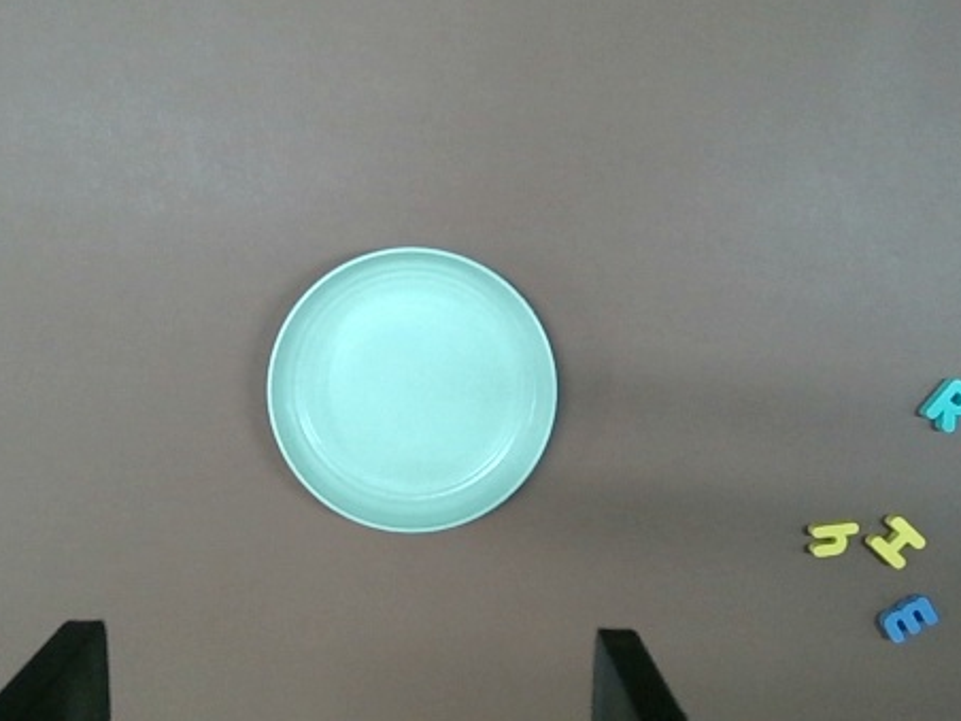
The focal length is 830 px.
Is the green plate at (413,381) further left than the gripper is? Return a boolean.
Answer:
False
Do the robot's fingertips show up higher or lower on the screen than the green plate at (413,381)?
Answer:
Lower
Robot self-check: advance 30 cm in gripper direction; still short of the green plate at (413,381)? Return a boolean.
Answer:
True
